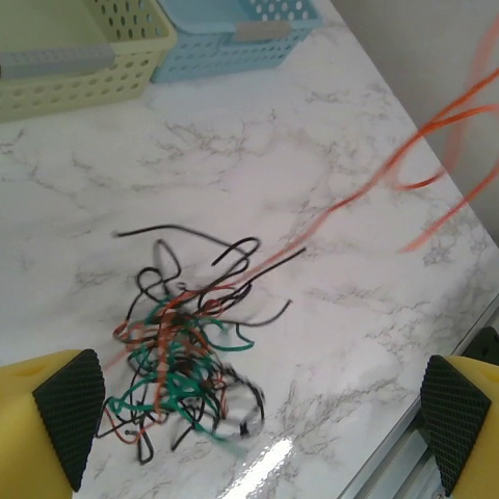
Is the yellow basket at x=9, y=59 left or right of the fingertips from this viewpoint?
left
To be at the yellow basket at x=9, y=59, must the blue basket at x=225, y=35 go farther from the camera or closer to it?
closer
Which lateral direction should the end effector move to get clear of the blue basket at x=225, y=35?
right
